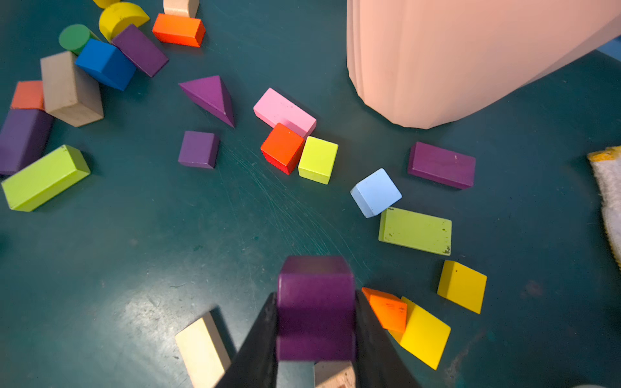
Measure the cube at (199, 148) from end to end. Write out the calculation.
True size ≈ 3.3 cm
Opposite edges: (196, 167), (202, 132)
Size in the image = sqrt((202 - 196)^2 + (167 - 132)^2) = 36 px
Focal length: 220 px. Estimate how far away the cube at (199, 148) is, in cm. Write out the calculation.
Depth = focal length * true size / size in the image = 220 * 3.3 / 36 = 20.2 cm
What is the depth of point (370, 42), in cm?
16.5
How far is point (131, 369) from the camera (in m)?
0.180
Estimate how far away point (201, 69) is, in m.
0.250
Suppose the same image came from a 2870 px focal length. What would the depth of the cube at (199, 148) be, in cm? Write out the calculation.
Depth = focal length * true size / size in the image = 2870 * 3.3 / 36 = 263.1 cm
